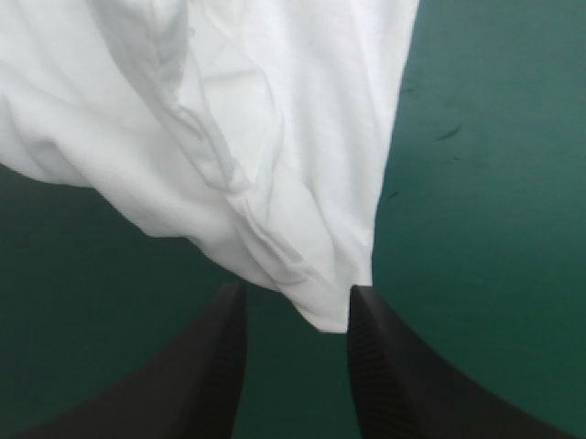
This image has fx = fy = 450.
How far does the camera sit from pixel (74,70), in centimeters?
16.5 centimeters
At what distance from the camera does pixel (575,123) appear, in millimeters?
169 millimeters
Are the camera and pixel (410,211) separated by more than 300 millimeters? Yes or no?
No
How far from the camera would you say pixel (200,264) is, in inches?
7.5 inches
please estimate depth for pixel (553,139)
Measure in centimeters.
17.1 centimeters
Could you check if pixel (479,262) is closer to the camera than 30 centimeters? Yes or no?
Yes
